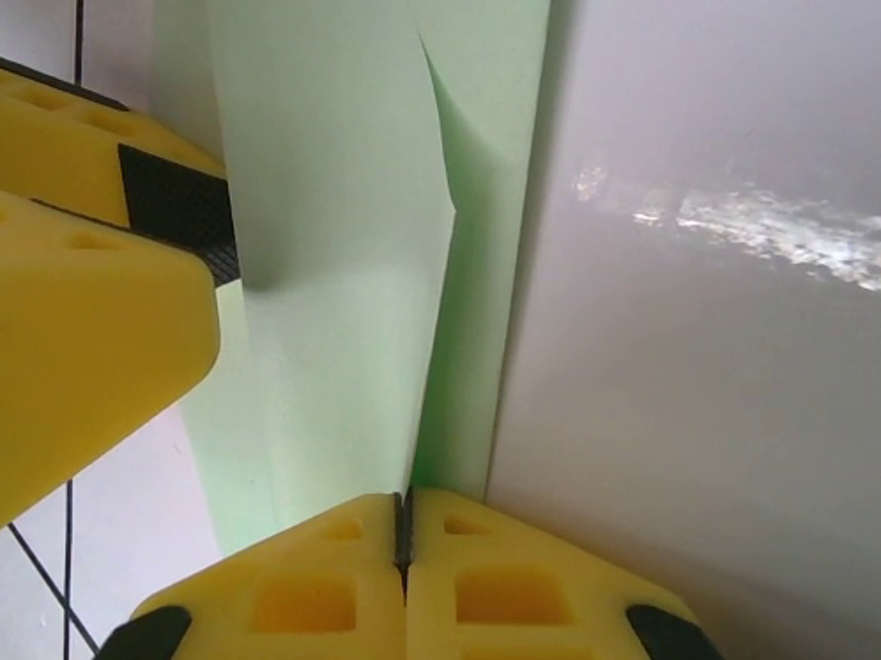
**Question:** In the camera's picture, would you move the gripper up or down to point at the pale green paper @ 322,80?
**Answer:** Up.

**Question:** Advance the TCP 0.08 meters along its approach direction: would it remain short of the pale green paper @ 322,80? Write 1 for yes and 0 for no.
**Answer:** 0

**Question:** The pale green paper @ 322,80: left or right of the hand?
**Answer:** Left.

